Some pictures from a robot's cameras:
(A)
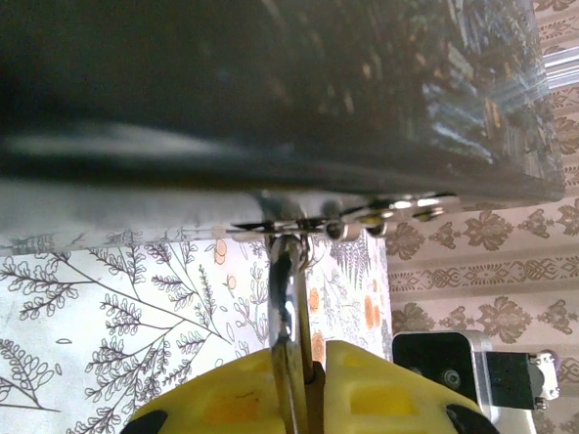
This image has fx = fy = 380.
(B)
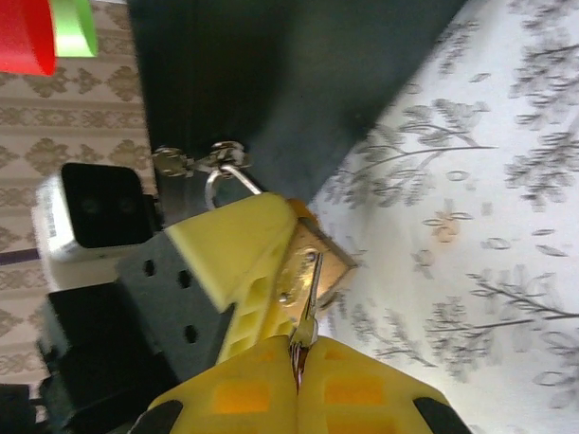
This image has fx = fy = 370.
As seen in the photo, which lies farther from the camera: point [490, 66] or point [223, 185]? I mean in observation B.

point [223, 185]

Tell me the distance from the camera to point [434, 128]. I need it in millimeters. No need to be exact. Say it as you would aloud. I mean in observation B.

one hundred seventeen millimetres

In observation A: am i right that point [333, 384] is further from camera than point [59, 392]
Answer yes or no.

no

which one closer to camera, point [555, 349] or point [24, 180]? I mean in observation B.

point [555, 349]

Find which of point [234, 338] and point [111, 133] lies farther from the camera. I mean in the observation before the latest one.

point [234, 338]

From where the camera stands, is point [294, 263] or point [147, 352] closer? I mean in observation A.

point [294, 263]

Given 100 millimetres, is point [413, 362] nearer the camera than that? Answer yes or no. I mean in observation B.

no

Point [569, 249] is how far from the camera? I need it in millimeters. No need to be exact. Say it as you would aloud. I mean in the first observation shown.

five hundred forty-seven millimetres

